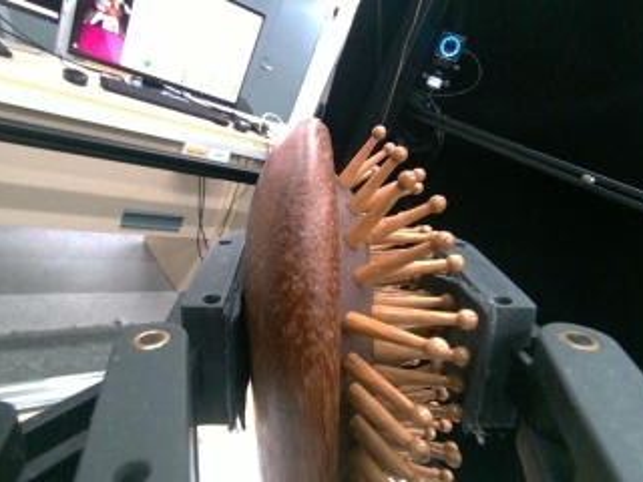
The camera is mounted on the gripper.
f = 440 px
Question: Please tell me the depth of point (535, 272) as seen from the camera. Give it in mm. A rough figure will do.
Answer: 1181 millimetres

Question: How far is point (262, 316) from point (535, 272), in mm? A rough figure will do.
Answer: 1245 millimetres

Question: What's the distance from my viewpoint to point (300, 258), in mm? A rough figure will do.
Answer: 75 millimetres

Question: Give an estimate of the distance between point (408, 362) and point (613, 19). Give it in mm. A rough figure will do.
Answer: 1279 millimetres

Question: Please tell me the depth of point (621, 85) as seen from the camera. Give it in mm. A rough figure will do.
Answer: 1042 millimetres

